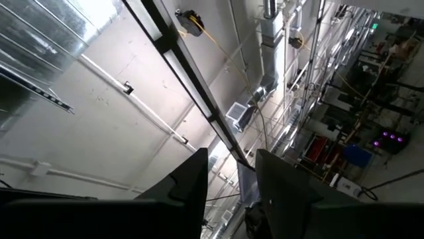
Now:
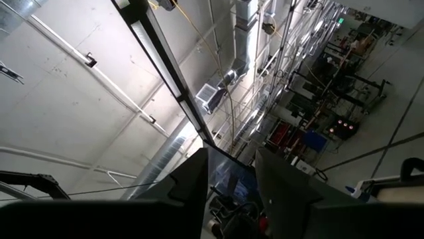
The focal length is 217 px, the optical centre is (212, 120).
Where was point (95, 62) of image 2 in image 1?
[132, 89]
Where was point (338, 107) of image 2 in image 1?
[381, 117]
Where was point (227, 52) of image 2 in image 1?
[255, 69]
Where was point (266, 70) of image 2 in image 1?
[296, 84]
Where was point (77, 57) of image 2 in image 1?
[117, 86]
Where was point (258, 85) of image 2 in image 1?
[288, 100]
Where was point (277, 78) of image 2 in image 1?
[309, 91]
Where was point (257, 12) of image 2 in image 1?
[282, 28]
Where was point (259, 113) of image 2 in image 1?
[292, 128]
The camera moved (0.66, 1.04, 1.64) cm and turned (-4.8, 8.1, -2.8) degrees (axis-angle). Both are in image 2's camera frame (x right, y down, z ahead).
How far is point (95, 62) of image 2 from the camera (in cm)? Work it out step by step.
Same point in image 1: (132, 89)
Lens distortion: small
Corrected for the turn = (132, 89) rotated by (4.8, -8.1, 2.8) degrees = (95, 62)
Shift in x = 95 - 95 = 0 px, too small to triangulate
Depth by eye ≈ 231.3 cm
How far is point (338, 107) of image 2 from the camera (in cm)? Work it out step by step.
Same point in image 1: (381, 117)
Lens distortion: small
Corrected for the turn = (381, 117) rotated by (4.8, -8.1, 2.8) degrees = (337, 107)
Shift in x = 337 - 338 = -1 px, too small to triangulate
Depth by eye ≈ 555.8 cm
